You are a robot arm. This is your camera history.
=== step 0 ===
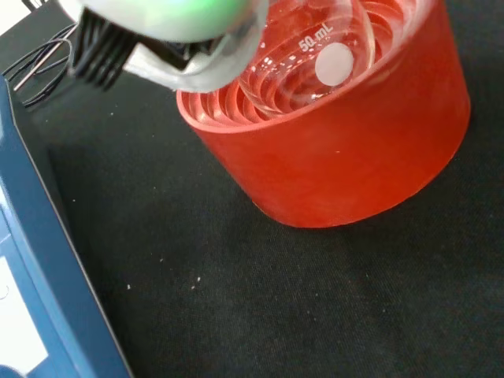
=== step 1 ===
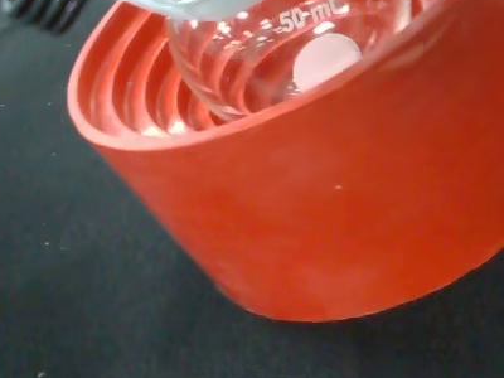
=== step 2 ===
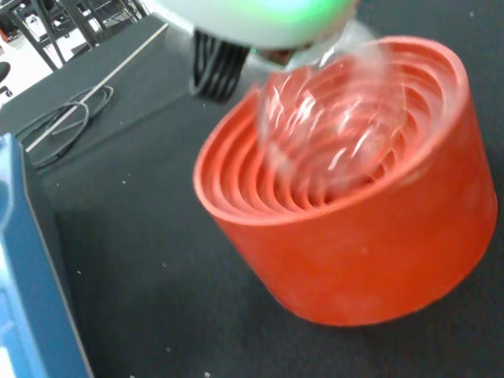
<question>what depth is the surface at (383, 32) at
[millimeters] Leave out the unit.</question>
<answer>299</answer>
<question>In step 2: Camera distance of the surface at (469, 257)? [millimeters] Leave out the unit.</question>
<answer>147</answer>
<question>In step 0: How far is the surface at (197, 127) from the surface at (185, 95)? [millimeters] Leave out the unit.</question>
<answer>27</answer>
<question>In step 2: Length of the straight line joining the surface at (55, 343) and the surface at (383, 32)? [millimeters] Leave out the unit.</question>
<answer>251</answer>
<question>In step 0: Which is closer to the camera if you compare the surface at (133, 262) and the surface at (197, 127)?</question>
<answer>surface at (197, 127)</answer>
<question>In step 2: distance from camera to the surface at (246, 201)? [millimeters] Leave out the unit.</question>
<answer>166</answer>
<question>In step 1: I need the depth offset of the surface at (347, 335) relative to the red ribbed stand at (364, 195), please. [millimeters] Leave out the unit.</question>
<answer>21</answer>
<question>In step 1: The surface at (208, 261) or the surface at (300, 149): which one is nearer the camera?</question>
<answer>surface at (300, 149)</answer>
